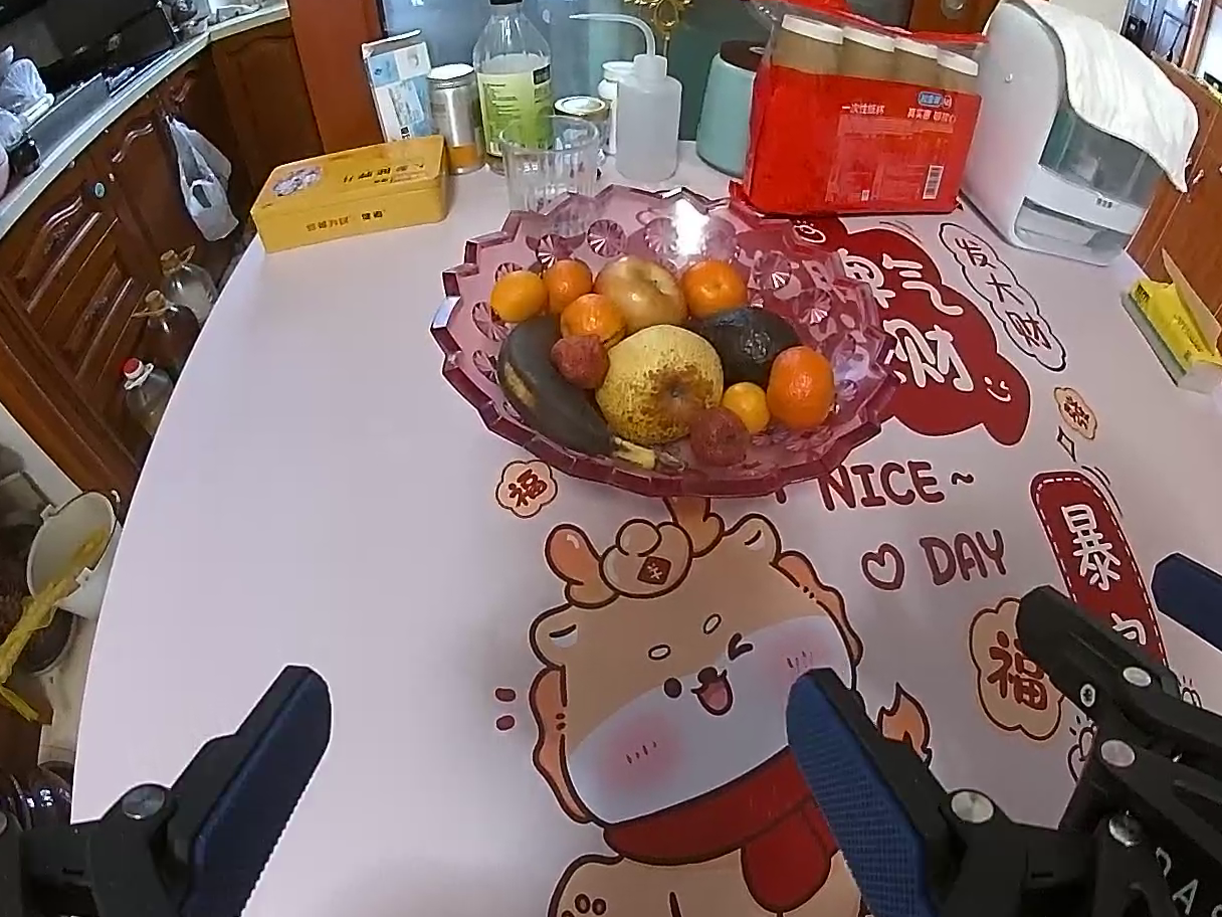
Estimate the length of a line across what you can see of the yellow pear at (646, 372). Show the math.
Real size ~ 5.8 cm
Endpoints: (618, 344), (692, 418)
Apparent size = sqrt((692 - 618)**2 + (418 - 344)**2) = 105 px
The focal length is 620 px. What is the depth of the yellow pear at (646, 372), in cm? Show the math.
Distance from the camera = focal length * real size / apparent size = 620 * 5.8 / 105 = 34.2 cm
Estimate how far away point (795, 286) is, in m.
0.389
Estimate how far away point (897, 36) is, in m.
0.382
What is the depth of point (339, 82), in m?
0.526
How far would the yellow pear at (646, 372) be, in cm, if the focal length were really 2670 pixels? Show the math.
Distance from the camera = focal length * real size / apparent size = 2670 * 5.8 / 105 = 147.5 cm
